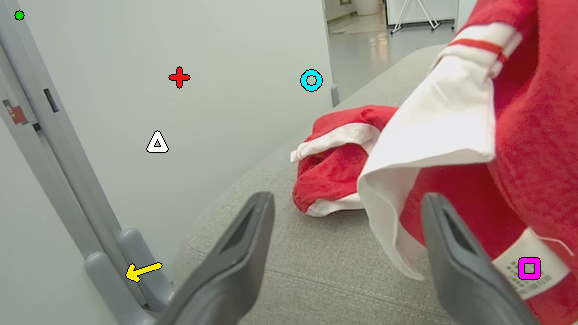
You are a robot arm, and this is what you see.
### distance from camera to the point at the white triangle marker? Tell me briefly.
Maybe 74.7 centimeters.

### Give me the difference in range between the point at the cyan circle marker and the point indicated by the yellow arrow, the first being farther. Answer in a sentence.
That's about 56.3 centimeters.

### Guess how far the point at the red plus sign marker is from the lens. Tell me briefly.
Roughly 78.6 centimeters.

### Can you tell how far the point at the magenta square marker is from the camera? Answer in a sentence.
I'd estimate 13.6 centimeters.

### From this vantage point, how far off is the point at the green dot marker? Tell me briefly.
Approximately 54.9 centimeters.

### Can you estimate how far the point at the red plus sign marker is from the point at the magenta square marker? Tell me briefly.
Around 75.2 centimeters, point to point.

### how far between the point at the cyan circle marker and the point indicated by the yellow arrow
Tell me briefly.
~82.3 centimeters

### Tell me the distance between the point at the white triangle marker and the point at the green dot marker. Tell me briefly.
approx 28.2 centimeters

